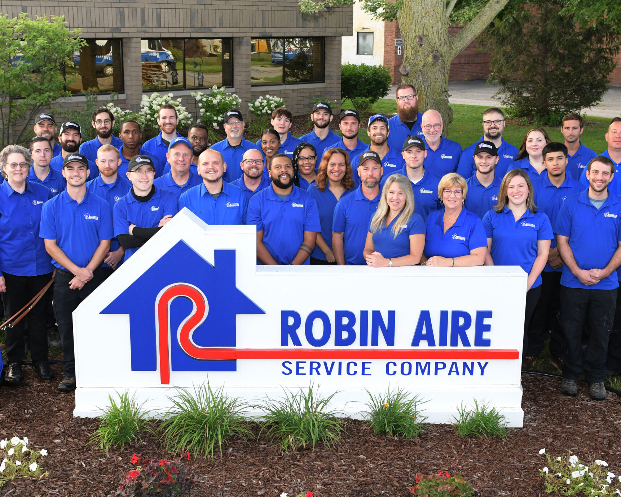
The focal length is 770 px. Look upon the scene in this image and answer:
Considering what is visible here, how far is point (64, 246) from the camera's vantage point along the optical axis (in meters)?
6.40

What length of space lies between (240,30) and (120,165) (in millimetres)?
14450

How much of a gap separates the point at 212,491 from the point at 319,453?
83cm

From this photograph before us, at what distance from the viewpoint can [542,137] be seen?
23.2 feet

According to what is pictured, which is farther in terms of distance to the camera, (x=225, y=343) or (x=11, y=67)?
(x=11, y=67)

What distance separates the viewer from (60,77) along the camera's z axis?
48.4 feet

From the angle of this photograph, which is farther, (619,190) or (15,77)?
(15,77)

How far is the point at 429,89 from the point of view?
409 inches

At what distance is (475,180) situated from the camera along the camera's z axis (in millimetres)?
6960

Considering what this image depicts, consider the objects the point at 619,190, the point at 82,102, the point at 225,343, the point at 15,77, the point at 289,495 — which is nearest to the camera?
the point at 289,495

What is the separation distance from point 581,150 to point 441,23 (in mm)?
3059

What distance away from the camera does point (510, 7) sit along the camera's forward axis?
53.0ft

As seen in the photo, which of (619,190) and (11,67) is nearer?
(619,190)

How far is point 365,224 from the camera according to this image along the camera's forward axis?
6.43 metres

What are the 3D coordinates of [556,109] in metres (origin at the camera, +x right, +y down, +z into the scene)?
(7.25, -4.11, 22.87)

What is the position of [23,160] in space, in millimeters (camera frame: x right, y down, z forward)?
(-2420, -744, 6507)

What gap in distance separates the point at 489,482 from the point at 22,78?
11.9 m

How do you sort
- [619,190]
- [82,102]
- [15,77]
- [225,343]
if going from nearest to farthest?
[225,343] < [619,190] < [15,77] < [82,102]

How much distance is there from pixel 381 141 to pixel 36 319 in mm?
3726

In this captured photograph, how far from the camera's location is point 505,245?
6.28 meters

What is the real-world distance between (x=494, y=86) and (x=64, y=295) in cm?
3351

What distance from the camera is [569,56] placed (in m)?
22.1

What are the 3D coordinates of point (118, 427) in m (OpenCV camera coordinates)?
(-1.38, 1.29, 5.55)
